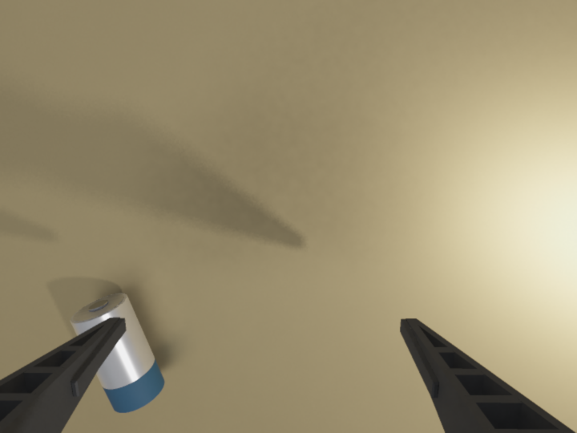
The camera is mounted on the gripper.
the battery at [128, 360] observed depth ... 190 mm
measured depth of the spot at pixel [187, 377] ... 218 mm
estimated depth of the spot at pixel [385, 310] ... 203 mm
